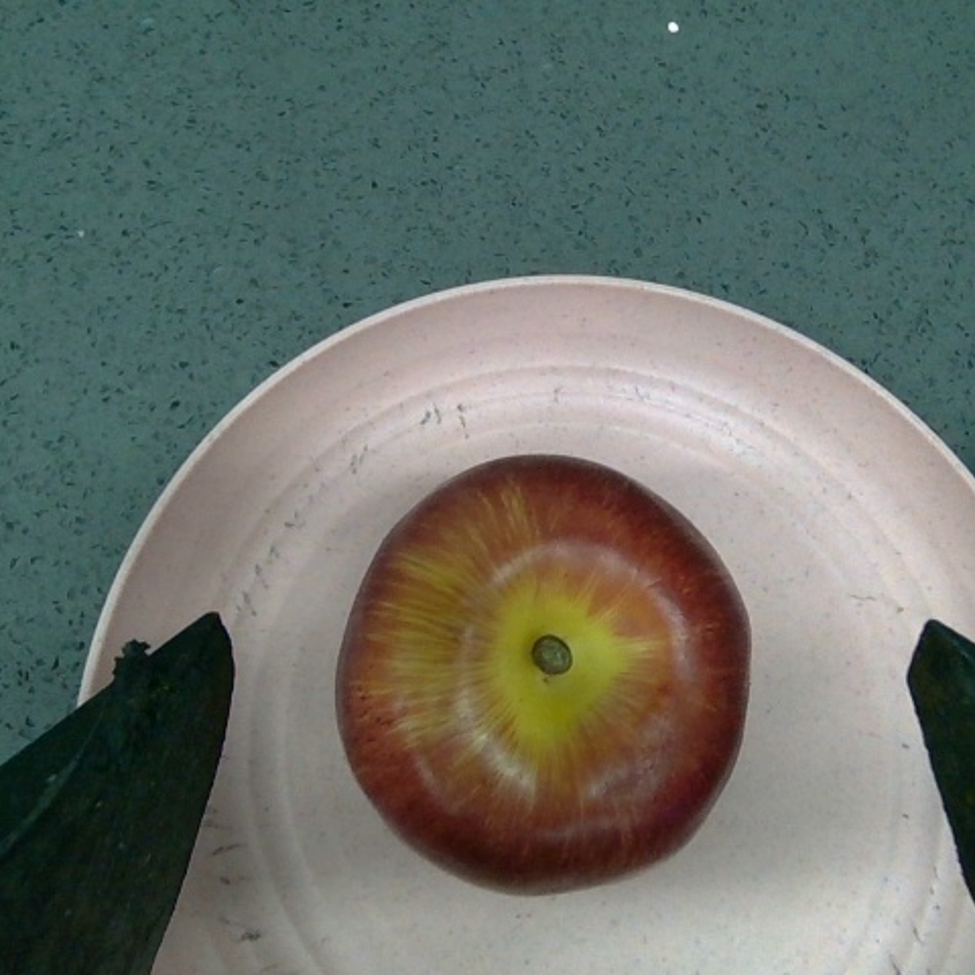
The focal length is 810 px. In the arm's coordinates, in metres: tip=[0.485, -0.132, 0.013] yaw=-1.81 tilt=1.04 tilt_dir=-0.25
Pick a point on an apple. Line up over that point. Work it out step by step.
Apple: at (543, 671)
Going straight down, the gripper lands at: (543, 715)
Error right in the picture ≈ 0.000 m
Error up in the picture ≈ 0.006 m
Picture right, in the arm's axes = (cos(yaw), sin(yaw)) = (cos(-1.81), sin(-1.81)) = (-0.237, -0.972)
Picture up, in the arm's axes = (-sin(yaw), cos(yaw)) = (0.972, -0.237)
Move = error right * picture right + error up * picture up = 0.000 * (-0.237, -0.972) + 0.006 * (0.972, -0.237) = (0.006, -0.001) m
Target = tip + move = (0.485, -0.132) + (0.006, -0.001) = (0.491, -0.133) m
Distance to move = sqrt(0.006^2 + (-0.001)^2) = 0.006 m
Lined up already (within 0.02 m)? 0.006 < 0.02, so yes
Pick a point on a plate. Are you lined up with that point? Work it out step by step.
Plate: at (815, 510)
Going straight down, the gripper lands at: (543, 715)
Error right in the picture ≈ 0.081 m
Error up in the picture ≈ 0.071 m
Picture right, in the arm's axes = (cos(yaw), sin(yaw)) = (cos(-1.81), sin(-1.81)) = (-0.237, -0.972)
Picture up, in the arm's axes = (-sin(yaw), cos(yaw)) = (0.972, -0.237)
Move = error right * picture right + error up * picture up = 0.081 * (-0.237, -0.972) + 0.071 * (0.972, -0.237) = (0.050, -0.096) m
Target = tip + move = (0.485, -0.132) + (0.050, -0.096) = (0.535, -0.228) m
Distance to move = sqrt(0.050^2 + (-0.096)^2) = 0.108 m
Lined up (within 0.02 m)? 0.108 >= 0.02, so no
